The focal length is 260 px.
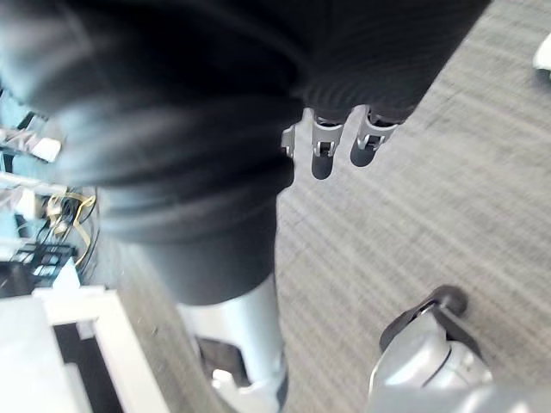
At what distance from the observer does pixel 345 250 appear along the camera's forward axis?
590mm

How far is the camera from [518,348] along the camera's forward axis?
44.2 centimetres

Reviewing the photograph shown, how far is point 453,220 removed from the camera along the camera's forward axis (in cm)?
50.6

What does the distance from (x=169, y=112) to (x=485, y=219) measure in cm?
60.8

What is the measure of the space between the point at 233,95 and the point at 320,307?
0.613 metres

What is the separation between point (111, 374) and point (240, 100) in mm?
1032

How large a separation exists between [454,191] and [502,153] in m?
0.105

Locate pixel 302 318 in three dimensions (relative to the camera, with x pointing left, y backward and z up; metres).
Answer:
(-0.080, -0.619, -0.243)

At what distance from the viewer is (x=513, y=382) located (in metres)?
0.440

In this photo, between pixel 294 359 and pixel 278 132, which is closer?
pixel 278 132

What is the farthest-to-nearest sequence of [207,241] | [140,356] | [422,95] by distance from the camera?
[140,356] → [422,95] → [207,241]

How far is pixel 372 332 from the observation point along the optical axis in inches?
21.58

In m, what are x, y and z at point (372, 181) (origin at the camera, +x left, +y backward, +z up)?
(-0.231, -0.579, 0.079)

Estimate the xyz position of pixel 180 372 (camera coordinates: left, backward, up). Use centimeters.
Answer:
(26.5, -77.2, -46.5)

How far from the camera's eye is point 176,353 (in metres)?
0.786

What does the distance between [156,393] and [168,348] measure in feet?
0.483

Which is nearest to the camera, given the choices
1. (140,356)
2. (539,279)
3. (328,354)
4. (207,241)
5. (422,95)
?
(207,241)

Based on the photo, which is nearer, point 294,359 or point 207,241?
point 207,241

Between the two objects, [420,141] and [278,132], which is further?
[420,141]

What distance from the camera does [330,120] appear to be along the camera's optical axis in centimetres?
10.7

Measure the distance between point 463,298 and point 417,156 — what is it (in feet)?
0.952

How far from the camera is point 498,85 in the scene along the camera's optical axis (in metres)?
0.495

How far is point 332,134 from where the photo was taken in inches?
5.18
